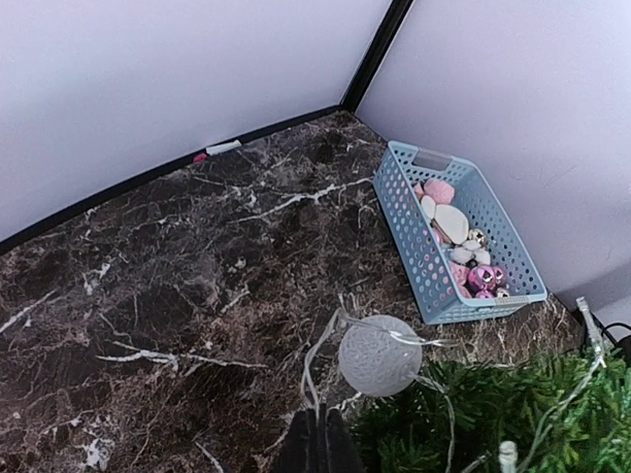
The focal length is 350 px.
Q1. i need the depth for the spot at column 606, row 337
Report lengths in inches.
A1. 23.4

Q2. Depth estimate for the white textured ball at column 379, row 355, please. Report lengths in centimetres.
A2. 19.2

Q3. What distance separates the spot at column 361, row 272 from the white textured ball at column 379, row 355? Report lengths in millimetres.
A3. 275

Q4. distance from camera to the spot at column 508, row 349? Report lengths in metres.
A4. 0.473

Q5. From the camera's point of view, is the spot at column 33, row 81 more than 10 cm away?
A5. yes

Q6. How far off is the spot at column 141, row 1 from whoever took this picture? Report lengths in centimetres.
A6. 27.2

